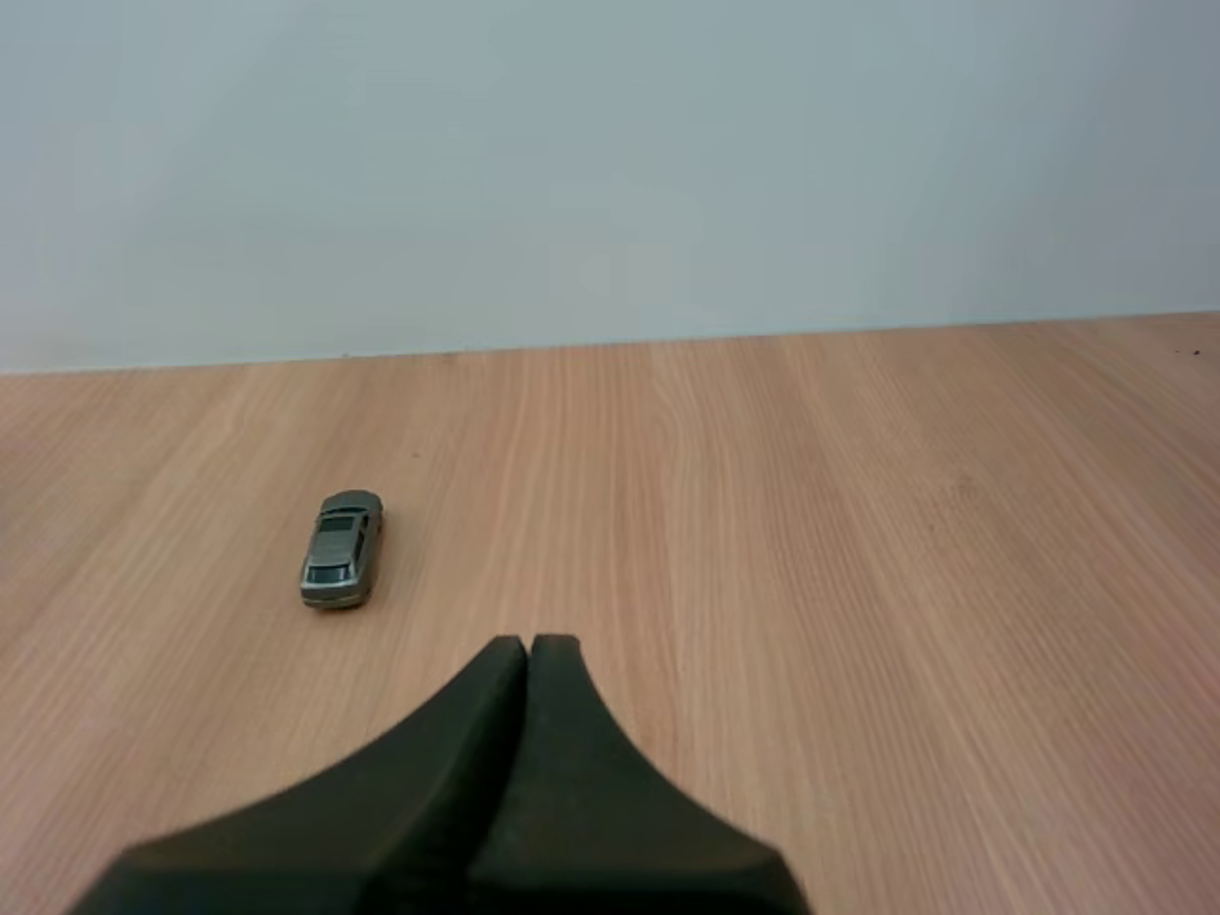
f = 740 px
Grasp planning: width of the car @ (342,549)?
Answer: 1.1 in
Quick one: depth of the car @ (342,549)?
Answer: 11.9 in
